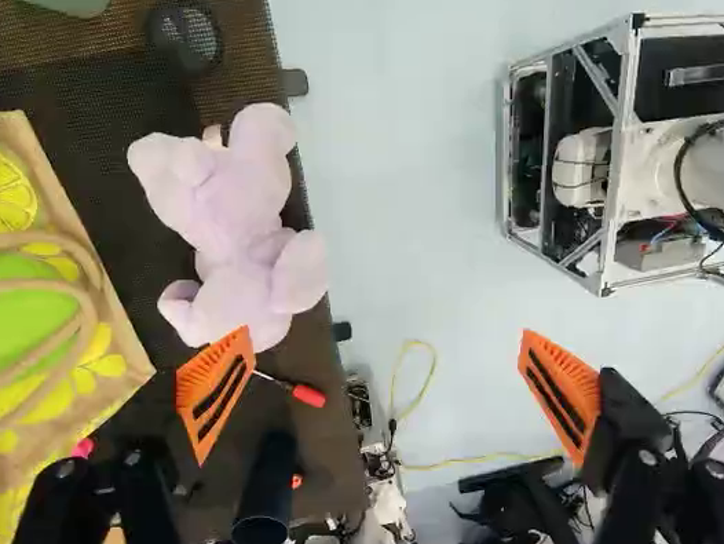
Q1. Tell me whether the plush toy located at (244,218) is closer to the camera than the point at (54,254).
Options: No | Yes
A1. Yes

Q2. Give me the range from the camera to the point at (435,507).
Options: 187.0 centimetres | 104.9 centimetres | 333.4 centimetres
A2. 187.0 centimetres

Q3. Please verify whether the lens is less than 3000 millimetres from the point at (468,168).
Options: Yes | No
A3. Yes

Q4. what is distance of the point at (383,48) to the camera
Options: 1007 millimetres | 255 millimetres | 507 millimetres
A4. 1007 millimetres

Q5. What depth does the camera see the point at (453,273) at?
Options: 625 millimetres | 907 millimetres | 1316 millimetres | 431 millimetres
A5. 1316 millimetres

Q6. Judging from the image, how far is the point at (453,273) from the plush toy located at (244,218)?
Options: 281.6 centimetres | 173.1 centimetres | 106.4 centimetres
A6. 106.4 centimetres

